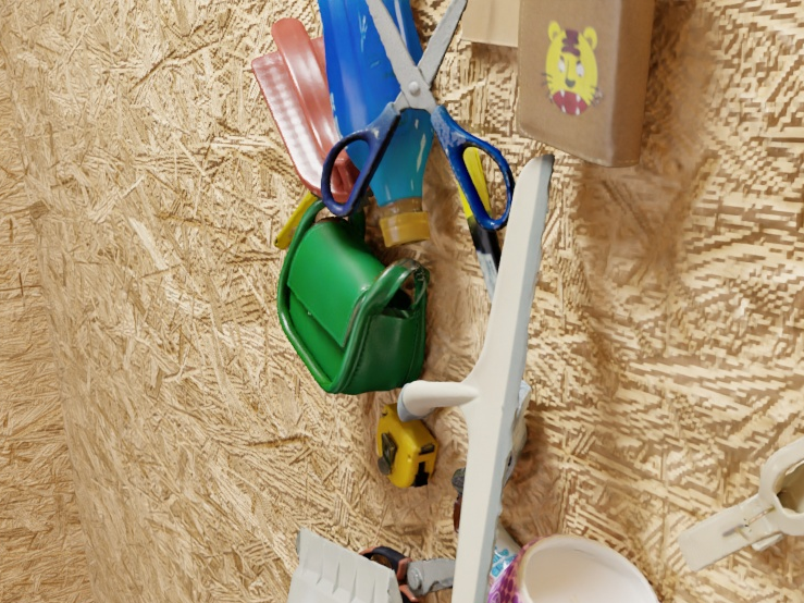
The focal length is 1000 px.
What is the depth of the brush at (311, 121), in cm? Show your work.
Edges: (288, 18), (338, 200)
Real size parallel to the image plane ~ 13.2 cm
Apparent size = sqrt((338 - 288)**2 + (200 - 18)**2) = 189 px
Distance = focal length * real size / apparent size = 1000 * 13.2 / 189 = 69.8 cm
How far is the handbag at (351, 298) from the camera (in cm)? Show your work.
Edges: (359, 211), (359, 394)
Real size parallel to the image plane ~ 13.3 cm
Apparent size = 394 - 211 = 183 px
Distance = focal length * real size / apparent size = 1000 * 13.3 / 183 = 72.7 cm
